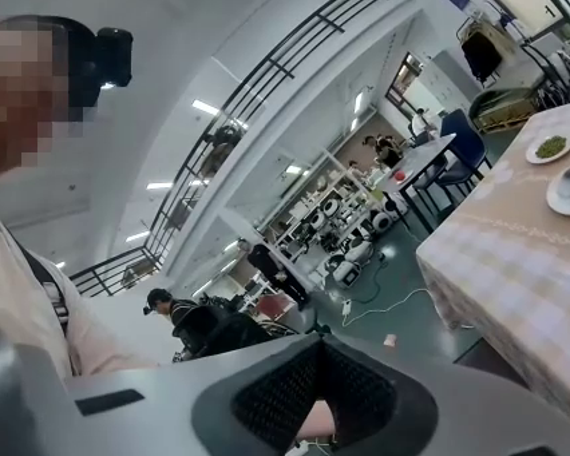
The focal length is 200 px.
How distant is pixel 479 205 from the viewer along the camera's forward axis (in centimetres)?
37.9

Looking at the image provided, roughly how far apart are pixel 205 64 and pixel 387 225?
15.447ft

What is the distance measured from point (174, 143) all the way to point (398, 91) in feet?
19.48

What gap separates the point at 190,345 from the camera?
2.597 ft

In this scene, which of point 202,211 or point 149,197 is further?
point 149,197

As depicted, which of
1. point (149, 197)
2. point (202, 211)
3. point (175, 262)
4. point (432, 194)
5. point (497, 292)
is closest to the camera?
point (497, 292)

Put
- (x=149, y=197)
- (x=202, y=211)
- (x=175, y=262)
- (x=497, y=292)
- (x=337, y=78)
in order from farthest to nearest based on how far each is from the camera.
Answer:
(x=149, y=197)
(x=175, y=262)
(x=202, y=211)
(x=337, y=78)
(x=497, y=292)

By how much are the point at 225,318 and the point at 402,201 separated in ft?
9.49

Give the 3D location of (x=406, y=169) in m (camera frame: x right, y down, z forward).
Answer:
(0.952, -0.489, 1.401)

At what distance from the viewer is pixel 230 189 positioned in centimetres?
362.0

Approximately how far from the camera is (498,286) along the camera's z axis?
0.680ft

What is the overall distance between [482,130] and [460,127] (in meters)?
2.15

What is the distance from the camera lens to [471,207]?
40.5cm

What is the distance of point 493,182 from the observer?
37.7 centimetres

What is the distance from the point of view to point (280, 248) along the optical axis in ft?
12.43

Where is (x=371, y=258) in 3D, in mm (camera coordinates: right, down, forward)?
(1169, 422, 2560)

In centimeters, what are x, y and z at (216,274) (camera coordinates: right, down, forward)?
(-176.5, 116.6, 505.6)

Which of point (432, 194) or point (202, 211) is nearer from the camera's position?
point (432, 194)

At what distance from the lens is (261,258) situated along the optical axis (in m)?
3.53

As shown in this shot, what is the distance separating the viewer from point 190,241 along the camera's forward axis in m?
4.16

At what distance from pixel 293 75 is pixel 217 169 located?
7.318ft

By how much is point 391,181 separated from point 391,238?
1.18 metres

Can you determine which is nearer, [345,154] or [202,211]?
[202,211]
